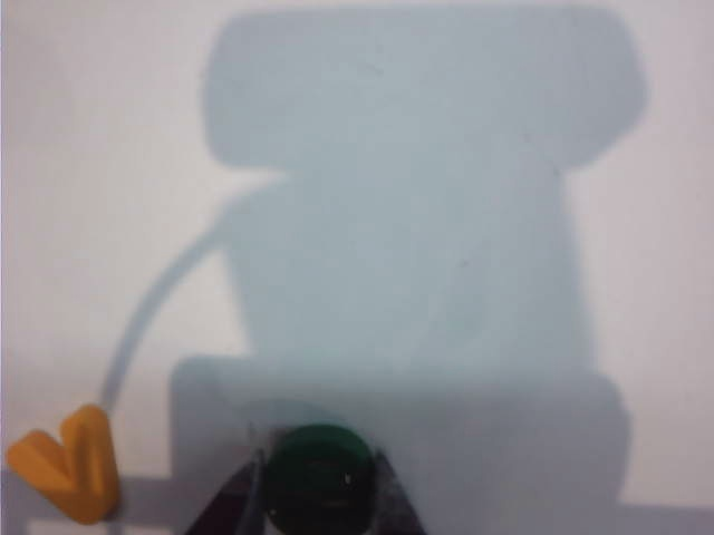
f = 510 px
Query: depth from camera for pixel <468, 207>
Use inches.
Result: about 3.9 in
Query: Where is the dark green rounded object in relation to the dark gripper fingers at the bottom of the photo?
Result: Between the fingers
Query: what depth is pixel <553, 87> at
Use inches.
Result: about 3.7 in
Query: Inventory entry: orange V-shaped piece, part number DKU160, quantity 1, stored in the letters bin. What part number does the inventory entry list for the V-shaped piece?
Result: DKU160
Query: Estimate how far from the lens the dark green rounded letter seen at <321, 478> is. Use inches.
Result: about 3.8 in
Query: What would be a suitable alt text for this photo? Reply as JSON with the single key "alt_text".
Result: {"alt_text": "An orange V-shaped piece and a dark green rounded object at the bottom of a pale surface, with a large grey shadow cast across it."}
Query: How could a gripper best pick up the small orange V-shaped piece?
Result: Close the fingers gently on opposite sides of one of its arms and lift it straight up.
